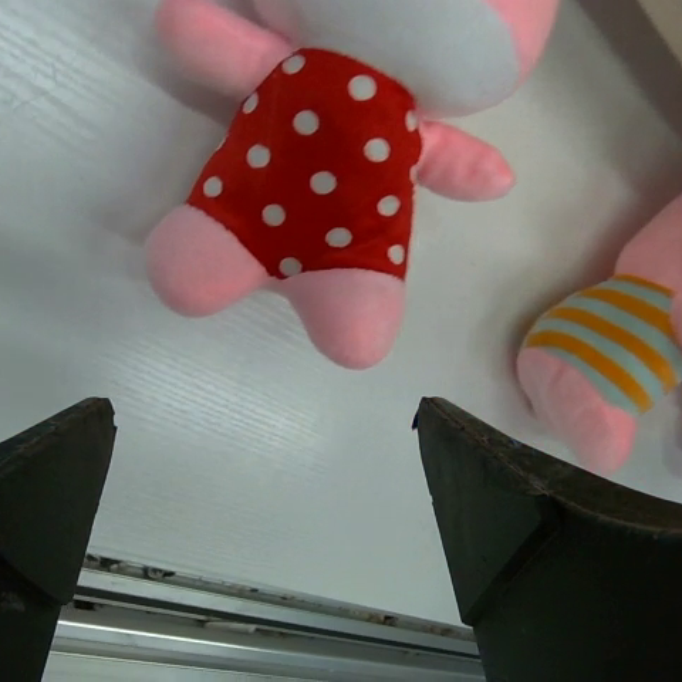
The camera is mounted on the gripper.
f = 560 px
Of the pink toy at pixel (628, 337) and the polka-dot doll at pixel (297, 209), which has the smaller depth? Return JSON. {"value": "polka-dot doll"}
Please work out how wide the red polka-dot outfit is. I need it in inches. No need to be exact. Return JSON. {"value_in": 3}
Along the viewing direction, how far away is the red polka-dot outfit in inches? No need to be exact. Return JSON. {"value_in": 7}
